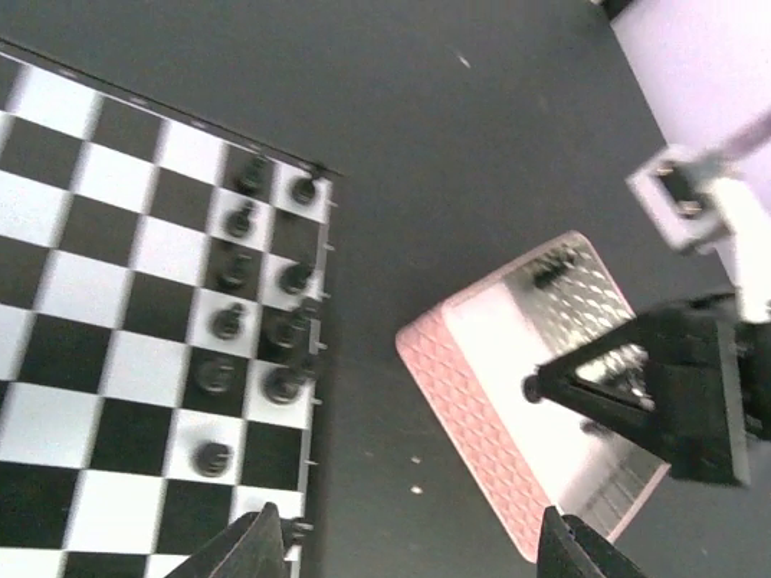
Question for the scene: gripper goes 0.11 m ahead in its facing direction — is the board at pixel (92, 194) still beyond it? yes
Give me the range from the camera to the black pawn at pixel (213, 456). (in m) 0.25
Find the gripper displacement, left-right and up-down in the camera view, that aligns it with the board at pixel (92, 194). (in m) left by 0.16; up by 0.02
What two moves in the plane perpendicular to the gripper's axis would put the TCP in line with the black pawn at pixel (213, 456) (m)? left by 0.09; down by 0.08
